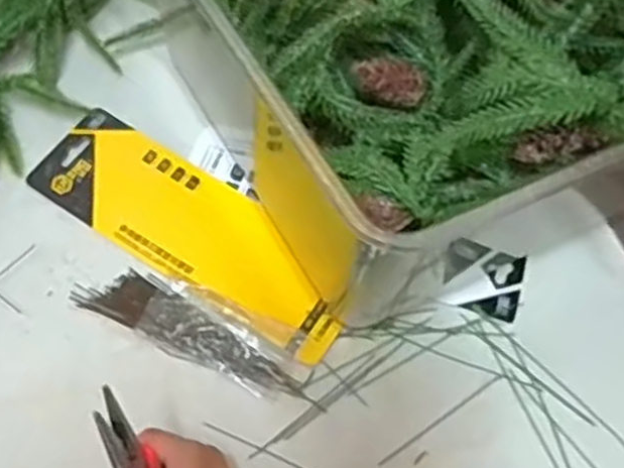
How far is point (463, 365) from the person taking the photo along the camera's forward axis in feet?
1.447

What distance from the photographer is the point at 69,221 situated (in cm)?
45.9

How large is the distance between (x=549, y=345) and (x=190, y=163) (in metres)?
0.247

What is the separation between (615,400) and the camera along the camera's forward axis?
0.443m

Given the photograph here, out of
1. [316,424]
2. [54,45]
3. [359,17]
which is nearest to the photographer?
[359,17]

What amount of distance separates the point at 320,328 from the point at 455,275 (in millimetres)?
92

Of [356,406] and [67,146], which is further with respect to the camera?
[67,146]

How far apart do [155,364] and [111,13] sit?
29.1 centimetres

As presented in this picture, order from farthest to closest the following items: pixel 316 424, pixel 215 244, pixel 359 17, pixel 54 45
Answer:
pixel 54 45 → pixel 215 244 → pixel 316 424 → pixel 359 17

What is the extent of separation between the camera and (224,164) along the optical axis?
1.625ft

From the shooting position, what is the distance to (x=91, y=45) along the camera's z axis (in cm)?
53.8

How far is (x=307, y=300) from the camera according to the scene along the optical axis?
44.7 cm

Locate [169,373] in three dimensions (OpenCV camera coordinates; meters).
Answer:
(-0.081, 0.079, 0.414)

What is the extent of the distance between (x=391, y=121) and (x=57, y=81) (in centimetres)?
27.5

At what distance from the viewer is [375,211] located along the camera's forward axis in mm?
359

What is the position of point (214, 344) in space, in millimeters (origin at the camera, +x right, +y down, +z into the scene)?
(-56, 63, 417)

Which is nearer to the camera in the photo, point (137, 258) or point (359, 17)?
point (359, 17)

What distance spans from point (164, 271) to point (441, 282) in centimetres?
16.8

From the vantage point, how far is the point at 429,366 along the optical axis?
438 millimetres

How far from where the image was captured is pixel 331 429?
0.411 meters

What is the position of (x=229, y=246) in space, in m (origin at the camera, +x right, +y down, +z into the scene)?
(-0.053, 0.008, 0.461)

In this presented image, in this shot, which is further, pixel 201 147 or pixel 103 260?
pixel 201 147

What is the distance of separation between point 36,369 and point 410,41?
26.7 centimetres
